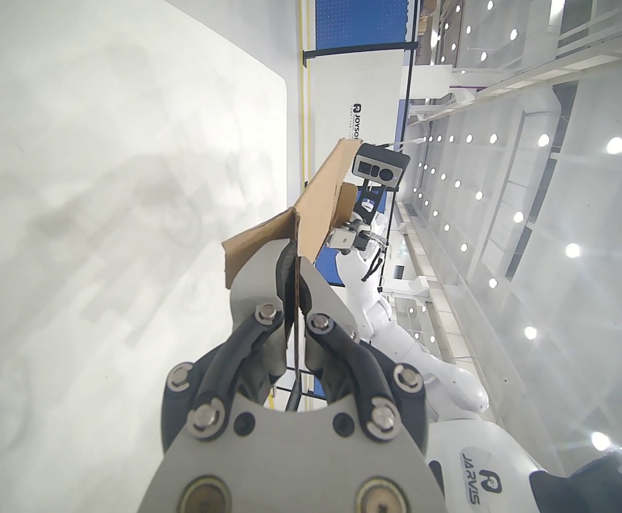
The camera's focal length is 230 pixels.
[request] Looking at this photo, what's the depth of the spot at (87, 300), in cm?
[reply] 19.4 centimetres
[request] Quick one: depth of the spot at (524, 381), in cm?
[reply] 349.8 centimetres
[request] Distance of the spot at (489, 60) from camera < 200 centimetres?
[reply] no
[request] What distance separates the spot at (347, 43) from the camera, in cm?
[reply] 230.8 centimetres
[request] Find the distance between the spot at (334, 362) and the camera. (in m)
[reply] 0.079 metres
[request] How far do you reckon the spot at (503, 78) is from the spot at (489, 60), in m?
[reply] 0.553 metres
